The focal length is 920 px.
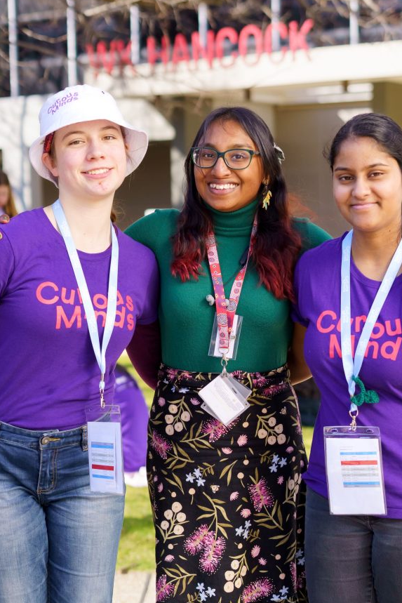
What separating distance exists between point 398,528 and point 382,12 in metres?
9.49

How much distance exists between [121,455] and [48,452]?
0.19m

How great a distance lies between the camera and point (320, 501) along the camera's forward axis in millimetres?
2437

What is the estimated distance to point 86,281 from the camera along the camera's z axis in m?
2.44

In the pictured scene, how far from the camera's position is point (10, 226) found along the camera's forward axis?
2.42m

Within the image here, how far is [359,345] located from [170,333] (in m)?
0.67

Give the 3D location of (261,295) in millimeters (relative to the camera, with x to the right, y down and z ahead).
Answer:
(180, -19, 2729)

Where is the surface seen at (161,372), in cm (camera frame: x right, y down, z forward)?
(-12, 22, 285)

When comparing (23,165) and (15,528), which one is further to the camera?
(23,165)

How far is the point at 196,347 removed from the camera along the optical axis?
8.99 feet

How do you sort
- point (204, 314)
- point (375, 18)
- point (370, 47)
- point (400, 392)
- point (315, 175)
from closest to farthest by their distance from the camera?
point (400, 392) → point (204, 314) → point (375, 18) → point (370, 47) → point (315, 175)

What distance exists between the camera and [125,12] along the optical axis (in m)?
10.2

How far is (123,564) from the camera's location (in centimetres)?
496

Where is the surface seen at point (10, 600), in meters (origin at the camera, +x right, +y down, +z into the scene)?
(-0.49, 0.77, 2.35)

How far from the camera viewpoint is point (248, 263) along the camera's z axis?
278cm

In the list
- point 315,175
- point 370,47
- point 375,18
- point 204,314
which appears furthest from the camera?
point 315,175

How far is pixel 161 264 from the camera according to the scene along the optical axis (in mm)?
2821

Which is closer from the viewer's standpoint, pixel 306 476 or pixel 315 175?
pixel 306 476

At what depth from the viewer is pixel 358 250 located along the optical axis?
8.12 ft

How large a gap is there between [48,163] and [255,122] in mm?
638

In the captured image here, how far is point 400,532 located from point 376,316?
552 mm

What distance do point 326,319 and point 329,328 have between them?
0.11 ft

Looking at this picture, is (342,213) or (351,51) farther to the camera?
(351,51)
